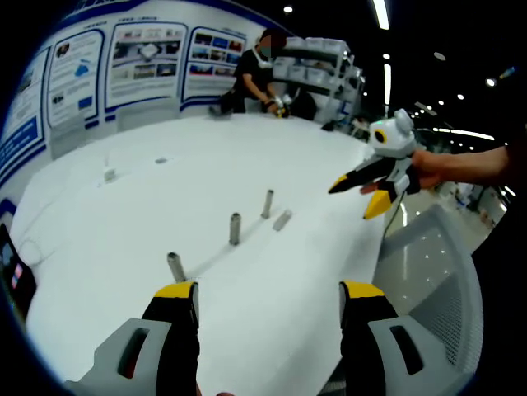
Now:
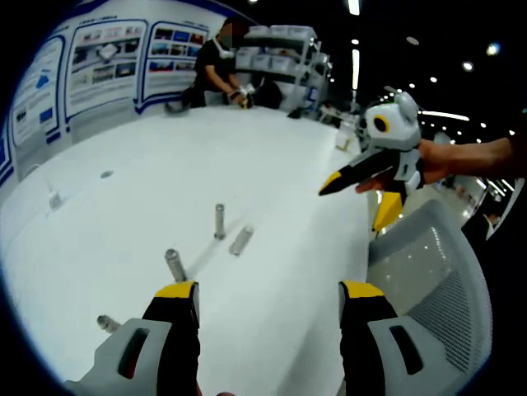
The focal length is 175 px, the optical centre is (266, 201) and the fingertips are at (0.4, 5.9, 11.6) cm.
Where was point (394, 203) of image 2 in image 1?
[381, 198]
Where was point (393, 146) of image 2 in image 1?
[389, 154]
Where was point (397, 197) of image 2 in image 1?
[385, 194]
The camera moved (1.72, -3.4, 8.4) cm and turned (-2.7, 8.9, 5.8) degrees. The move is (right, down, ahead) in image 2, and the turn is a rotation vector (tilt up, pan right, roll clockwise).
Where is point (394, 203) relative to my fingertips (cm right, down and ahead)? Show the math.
Same point in image 1: (381, 198)
Lens distortion: too large to triangulate
Estimated depth ~ 14.5 cm
Right of the camera ~ 13.1 cm
Down from the camera ~ 0.1 cm
Offset = (right, down, depth) - fingertips = (13.1, 0.1, 14.5) - (0.4, 5.9, 11.6) = (12.7, -5.8, 2.9) cm
Would closing now pinch that exact spot? no
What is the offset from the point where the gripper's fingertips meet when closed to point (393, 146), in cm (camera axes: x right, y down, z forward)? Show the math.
Same point in image 1: (389, 154)
Lens distortion: too large to triangulate
Estimated depth ~ 19.0 cm
Right of the camera ~ 17.9 cm
Down from the camera ~ -7.8 cm
Offset = (right, down, depth) - fingertips = (17.9, -7.8, 19.0) - (0.4, 5.9, 11.6) = (17.5, -13.7, 7.4) cm
Would closing now pinch that exact spot? no
